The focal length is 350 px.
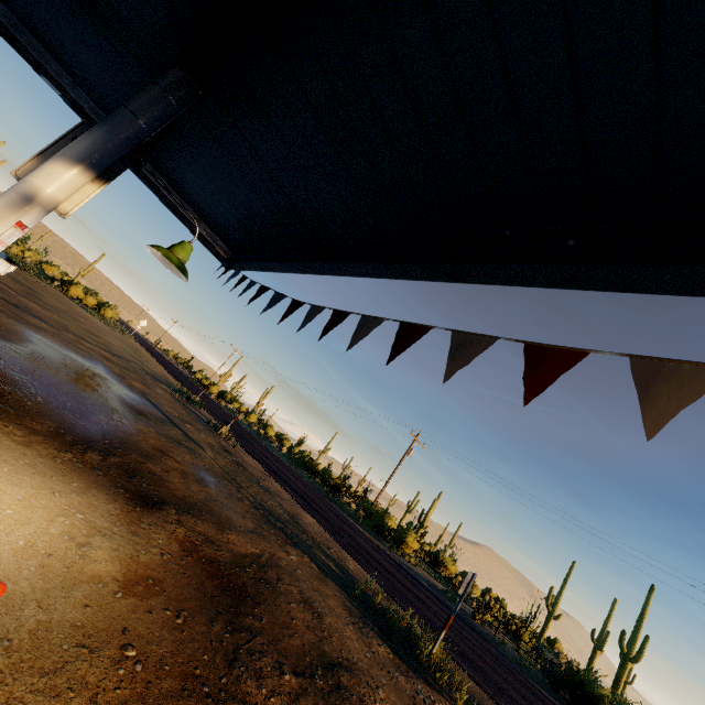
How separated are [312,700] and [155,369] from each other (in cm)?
2598

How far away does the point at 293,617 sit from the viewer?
15.8 feet

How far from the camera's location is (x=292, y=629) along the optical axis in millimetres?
4539

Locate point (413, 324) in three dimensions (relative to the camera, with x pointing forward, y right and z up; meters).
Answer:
(2.70, 0.47, 0.22)

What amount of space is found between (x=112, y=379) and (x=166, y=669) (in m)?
11.1

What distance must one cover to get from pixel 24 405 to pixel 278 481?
10.4 meters

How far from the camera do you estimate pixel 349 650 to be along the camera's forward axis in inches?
197

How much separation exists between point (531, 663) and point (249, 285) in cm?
2285

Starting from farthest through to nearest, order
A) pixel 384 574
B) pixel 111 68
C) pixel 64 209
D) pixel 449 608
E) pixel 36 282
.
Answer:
pixel 36 282
pixel 449 608
pixel 384 574
pixel 111 68
pixel 64 209

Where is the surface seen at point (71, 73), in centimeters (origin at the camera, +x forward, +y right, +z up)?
(541, -432, 429)

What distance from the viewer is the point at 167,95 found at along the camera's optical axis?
330 centimetres

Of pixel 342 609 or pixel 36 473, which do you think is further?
pixel 342 609

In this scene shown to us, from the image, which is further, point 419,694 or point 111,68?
point 419,694

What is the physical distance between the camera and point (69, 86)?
5547 mm

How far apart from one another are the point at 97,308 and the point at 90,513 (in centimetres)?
4106

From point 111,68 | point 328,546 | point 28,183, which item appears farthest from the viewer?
point 328,546

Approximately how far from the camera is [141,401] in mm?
11492

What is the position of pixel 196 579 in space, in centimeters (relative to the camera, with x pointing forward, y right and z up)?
(414, -183, -267)

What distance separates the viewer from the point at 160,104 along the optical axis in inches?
129

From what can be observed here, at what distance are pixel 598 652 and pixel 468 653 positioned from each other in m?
55.1

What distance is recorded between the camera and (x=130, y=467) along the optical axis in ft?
19.3

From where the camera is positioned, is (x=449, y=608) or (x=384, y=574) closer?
(x=384, y=574)

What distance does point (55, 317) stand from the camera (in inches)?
623
